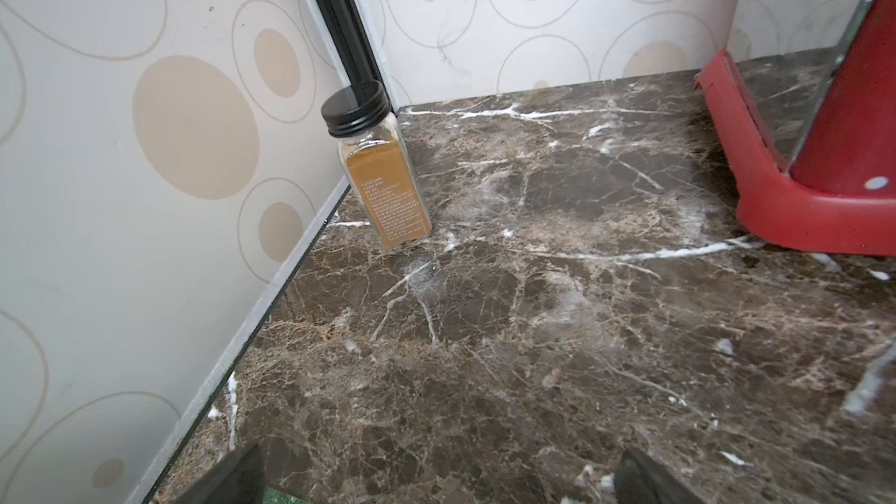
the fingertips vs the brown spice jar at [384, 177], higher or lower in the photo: lower
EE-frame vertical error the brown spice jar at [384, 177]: 2.7 cm up
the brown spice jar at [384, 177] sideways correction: 3.4 cm left
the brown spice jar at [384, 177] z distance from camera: 24.5 cm
